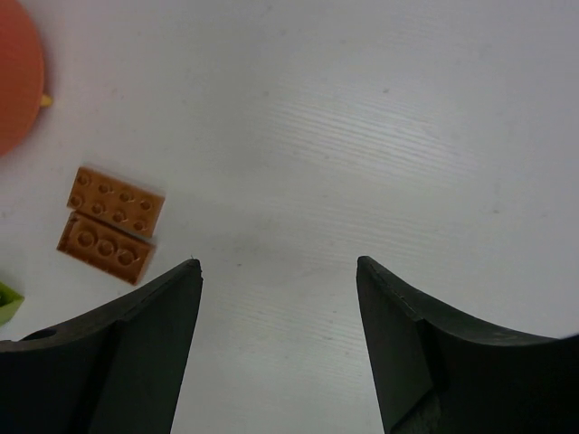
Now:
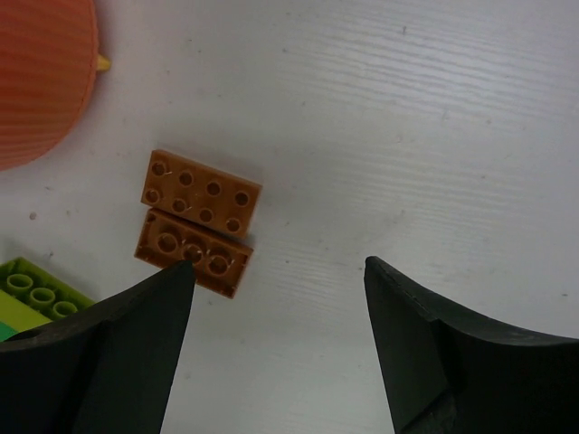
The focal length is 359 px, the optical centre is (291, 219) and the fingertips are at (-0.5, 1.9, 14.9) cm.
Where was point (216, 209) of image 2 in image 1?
[126, 212]
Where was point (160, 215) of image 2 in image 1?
[82, 217]
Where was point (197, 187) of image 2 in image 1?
[111, 195]
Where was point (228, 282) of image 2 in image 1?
[133, 272]
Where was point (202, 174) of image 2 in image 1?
[117, 185]
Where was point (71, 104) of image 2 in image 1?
[15, 128]
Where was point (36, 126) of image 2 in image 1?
out of view
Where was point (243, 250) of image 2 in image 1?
[146, 245]
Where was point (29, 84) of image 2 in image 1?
out of view
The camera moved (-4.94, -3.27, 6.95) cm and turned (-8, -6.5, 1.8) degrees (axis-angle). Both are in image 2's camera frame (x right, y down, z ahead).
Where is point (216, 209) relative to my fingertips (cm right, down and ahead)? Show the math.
In image 1: (126, 212)
Lens distortion: small
Corrected for the turn = (126, 212) rotated by (8, 6.5, -1.8) degrees = (171, 167)
Shift in x = 171 − 216 = -45 px
Pixels from centre = 171 − 291 = -120 px
Depth = (focal length × move right − pixels from centre × move ahead) / shift = (359 × (-4.94) − (-120) × 6.95) / (-45) = (-1773.46 − (-834)) / (-45) = -939.46 / (-45) = 20.9 cm
Right of the camera = (x − centre x) × depth / focal length = (216 − 291) × 20.9 / 359 = -4.4 cm
Down from the camera = (y − centre y) × depth / focal length = (209 − 219) × 20.9 / 359 = -0.6 cm
Offset = (right, down, depth) − fingertips = (-4.4, -0.6, 20.9) − (-0.5, 1.9, 14.9) = (-3.9, -2.5, 6.0) cm
Is that point where the fingertips would close? no
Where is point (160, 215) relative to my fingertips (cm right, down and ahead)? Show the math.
In image 1: (82, 217)
Lens distortion: small
Corrected for the turn = (82, 217) rotated by (8, 6.5, -1.8) degrees = (131, 174)
Shift in y = 174 − 215 = -41 px
Pixels from centre = 174 − 219 = -45 px
Depth = (focal length × move down − pixels from centre × move ahead) / shift = (359 × (-3.27) − (-45) × 6.95) / (-41) = (-1173.93 − (-312.75)) / (-41) = -861.18 / (-41) = 21.0 cm
Right of the camera = (x − centre x) × depth / focal length = (160 − 291) × 21.0 / 359 = -7.7 cm
Down from the camera = (y − centre y) × depth / focal length = (215 − 219) × 21.0 / 359 = -0.2 cm
Offset = (right, down, depth) − fingertips = (-7.7, -0.2, 21.0) − (-0.5, 1.9, 14.9) = (-7.2, -2.1, 6.1) cm
Is that point where the fingertips would close? no
